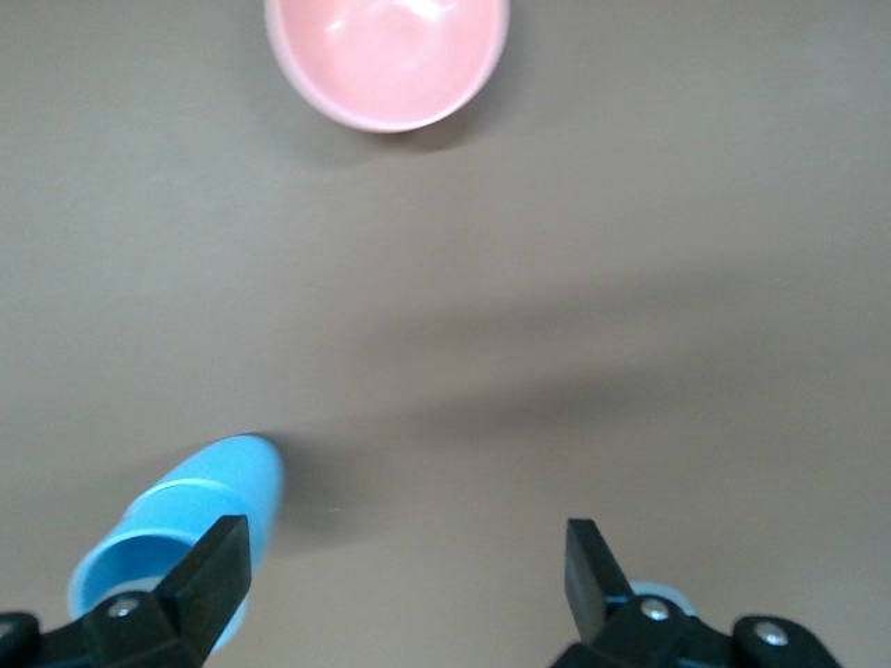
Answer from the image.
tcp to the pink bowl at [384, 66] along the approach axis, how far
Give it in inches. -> 8.5 inches
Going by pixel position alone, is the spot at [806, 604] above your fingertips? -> No
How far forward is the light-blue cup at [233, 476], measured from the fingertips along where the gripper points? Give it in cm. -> 15.9 centimeters
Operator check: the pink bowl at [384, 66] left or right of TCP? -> Left
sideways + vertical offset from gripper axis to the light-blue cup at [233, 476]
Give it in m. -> Left by 0.119 meters, down by 0.044 meters
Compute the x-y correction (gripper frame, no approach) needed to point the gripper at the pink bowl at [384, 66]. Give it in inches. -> Left by 1.2 inches, up by 8.4 inches
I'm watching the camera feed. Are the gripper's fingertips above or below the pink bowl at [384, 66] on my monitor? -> Below
